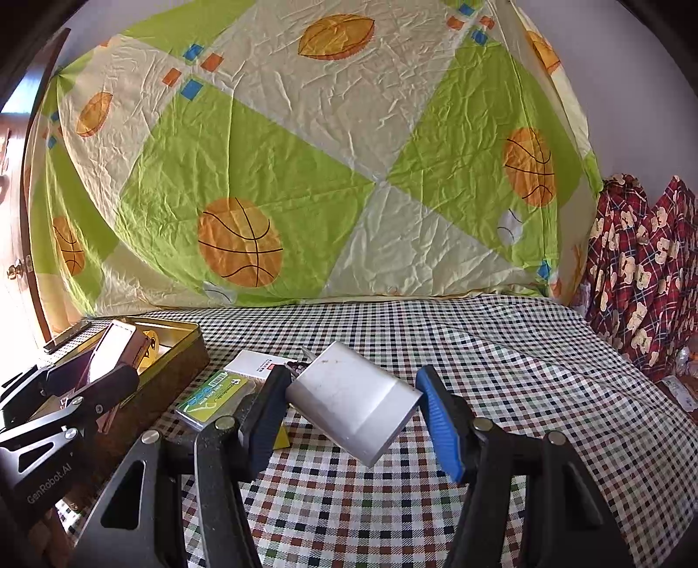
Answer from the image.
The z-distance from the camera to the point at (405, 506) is 13.9cm.
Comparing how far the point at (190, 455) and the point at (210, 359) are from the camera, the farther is the point at (210, 359).
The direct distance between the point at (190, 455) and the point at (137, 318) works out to 40.5cm.
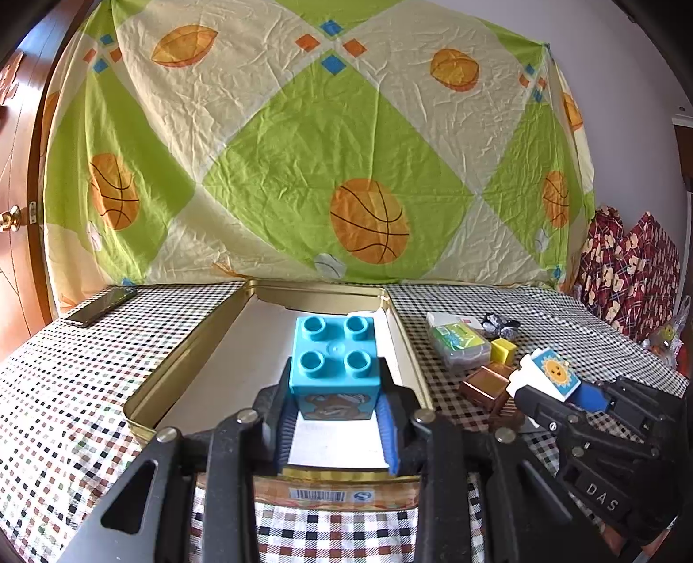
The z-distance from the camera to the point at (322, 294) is 38.1cm.
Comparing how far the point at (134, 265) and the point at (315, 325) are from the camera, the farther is the point at (134, 265).
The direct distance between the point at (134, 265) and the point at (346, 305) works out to 41.9cm.
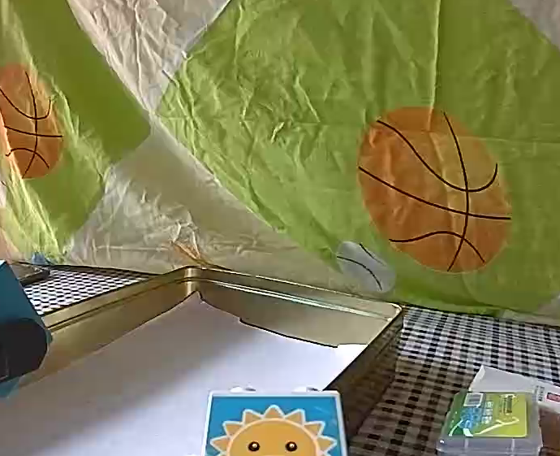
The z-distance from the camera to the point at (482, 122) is 45.0cm.
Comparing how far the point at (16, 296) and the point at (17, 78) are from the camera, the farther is the point at (17, 78).
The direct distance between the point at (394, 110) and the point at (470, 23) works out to 12.3cm.
